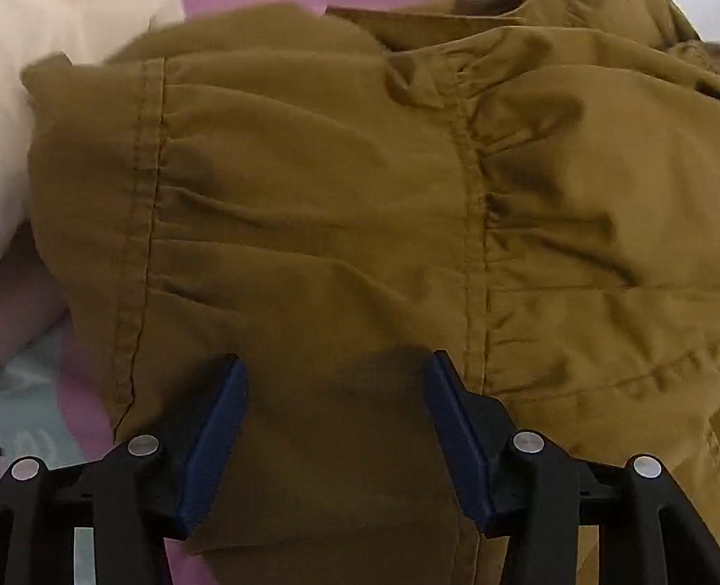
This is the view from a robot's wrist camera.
Estimate the distance from the camera to the point at (x=1, y=424). Use inches. Just the number.
4.9
Give me the range from the camera to the point at (x=22, y=417). Use inches. Just the number.
5.1
What's the camera depth reading for the point at (x=370, y=221)? Use inches. Just the number.
4.7
In this picture, how far from the camera is the point at (x=243, y=73)? Use inches. Just the number.
4.4
how far away is the point at (x=219, y=71) from the camera in this shot
Use inches. Just the number.
4.3
Estimate depth: the point at (x=298, y=229). Use inches. Just the number.
4.5
How far into the scene is the point at (x=539, y=352), counting from the camera? Use inches. Just the number.
5.0
How far is the point at (x=370, y=221) located from the point at (x=219, y=71)? Use inches. Just the number.
2.5
